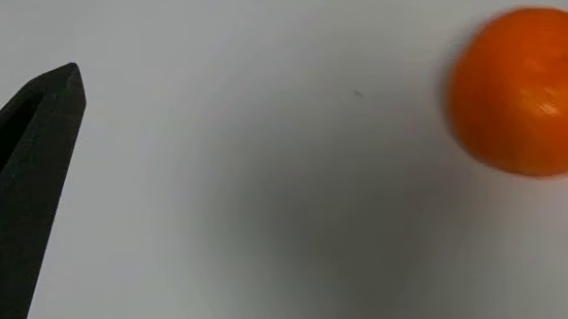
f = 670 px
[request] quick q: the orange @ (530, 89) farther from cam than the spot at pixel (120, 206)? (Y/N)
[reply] N
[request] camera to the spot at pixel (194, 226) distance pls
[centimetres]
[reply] 31.7 centimetres
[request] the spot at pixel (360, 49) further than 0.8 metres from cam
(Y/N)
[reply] N
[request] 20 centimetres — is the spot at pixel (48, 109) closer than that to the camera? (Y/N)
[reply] Y
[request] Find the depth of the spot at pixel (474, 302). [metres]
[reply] 0.300 metres
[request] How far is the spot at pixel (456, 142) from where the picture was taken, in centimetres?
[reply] 32.6 centimetres
